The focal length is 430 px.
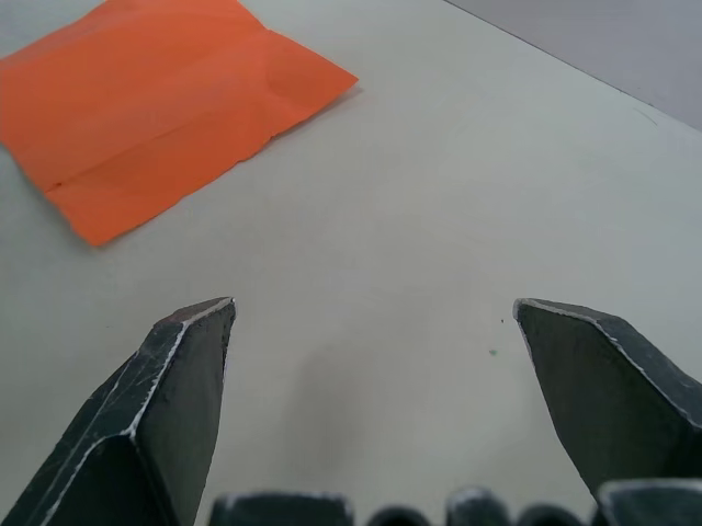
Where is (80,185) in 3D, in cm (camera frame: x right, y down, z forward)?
(-10.9, -3.0, 17.1)

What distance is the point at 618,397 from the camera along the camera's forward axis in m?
0.067

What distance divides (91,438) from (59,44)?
24.2 centimetres

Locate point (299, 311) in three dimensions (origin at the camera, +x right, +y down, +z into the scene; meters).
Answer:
(-0.017, 0.017, 0.143)

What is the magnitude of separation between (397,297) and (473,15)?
0.602ft

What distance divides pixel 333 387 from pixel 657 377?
83 millimetres

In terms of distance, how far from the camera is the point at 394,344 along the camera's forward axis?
0.426ft

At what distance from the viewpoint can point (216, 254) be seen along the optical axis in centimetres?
15.9

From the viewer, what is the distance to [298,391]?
0.125 m

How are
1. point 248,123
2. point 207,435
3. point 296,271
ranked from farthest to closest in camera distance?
1. point 248,123
2. point 296,271
3. point 207,435

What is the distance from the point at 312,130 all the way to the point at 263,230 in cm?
5.3

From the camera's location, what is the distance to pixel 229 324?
101 mm

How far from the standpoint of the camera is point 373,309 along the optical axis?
13.8cm

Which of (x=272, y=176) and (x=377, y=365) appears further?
(x=272, y=176)

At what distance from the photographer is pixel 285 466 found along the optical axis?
0.371 ft

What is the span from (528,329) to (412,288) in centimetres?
4.8

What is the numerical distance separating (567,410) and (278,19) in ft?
0.760

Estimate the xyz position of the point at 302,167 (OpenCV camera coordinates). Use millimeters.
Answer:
(-20, -39, 178)

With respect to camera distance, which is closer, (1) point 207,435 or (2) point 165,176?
(1) point 207,435

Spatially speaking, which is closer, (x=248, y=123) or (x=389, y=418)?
(x=389, y=418)

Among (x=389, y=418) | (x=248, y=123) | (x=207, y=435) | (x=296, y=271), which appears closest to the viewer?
(x=207, y=435)

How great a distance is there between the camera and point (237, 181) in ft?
0.583

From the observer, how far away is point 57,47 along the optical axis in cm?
21.7
